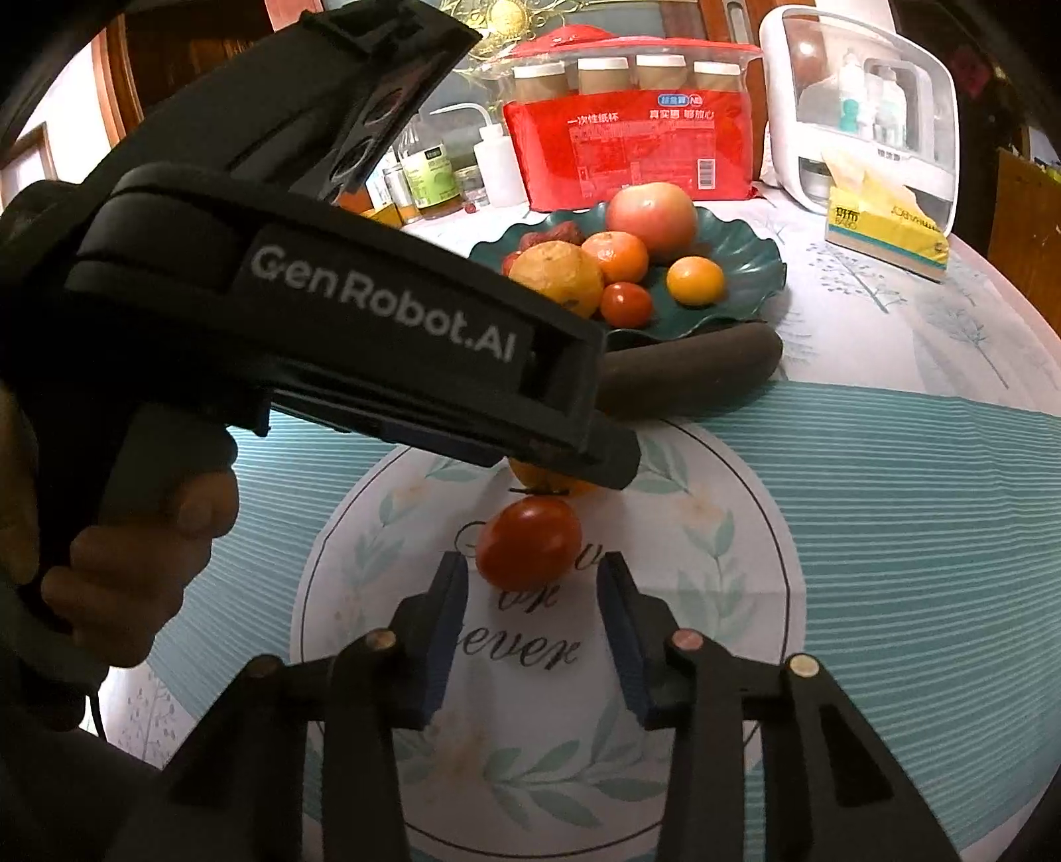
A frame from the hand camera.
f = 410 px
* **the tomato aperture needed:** 4 centimeters
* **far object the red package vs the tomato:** the red package
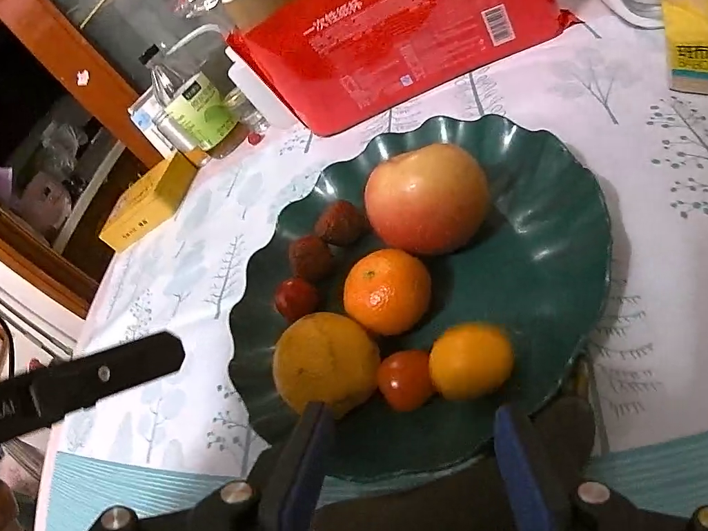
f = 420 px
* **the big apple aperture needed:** 7 centimeters
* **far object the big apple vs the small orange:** the big apple
